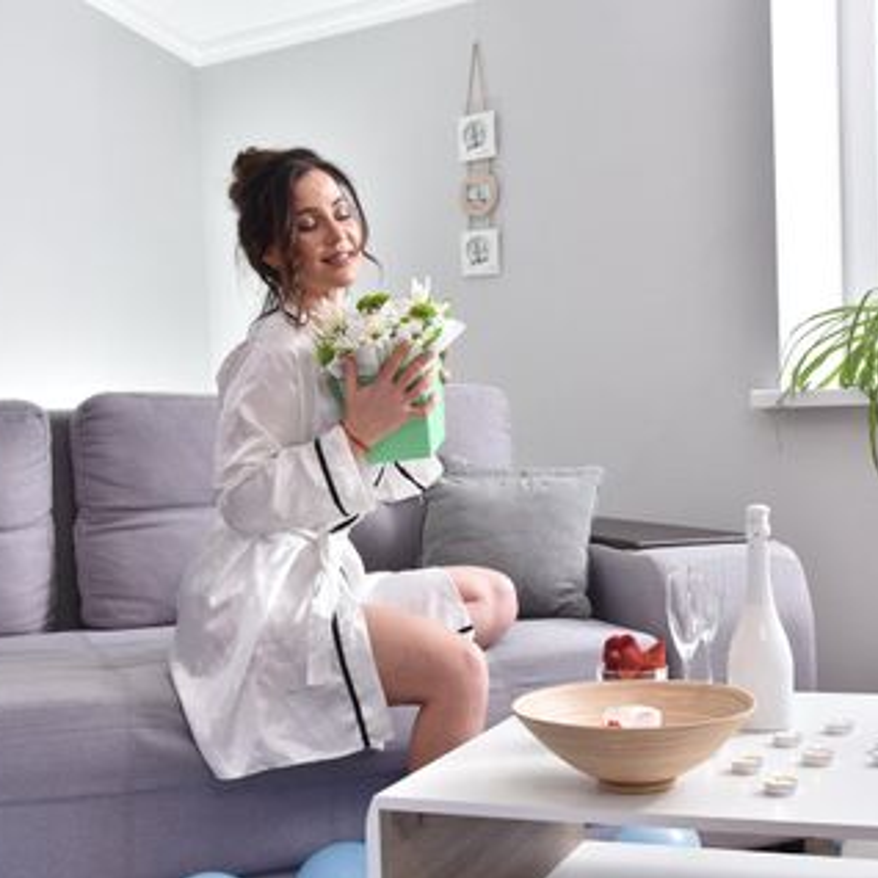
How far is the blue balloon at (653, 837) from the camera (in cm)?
205.1
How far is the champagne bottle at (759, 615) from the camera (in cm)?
166.4
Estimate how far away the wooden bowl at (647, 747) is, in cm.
139.1
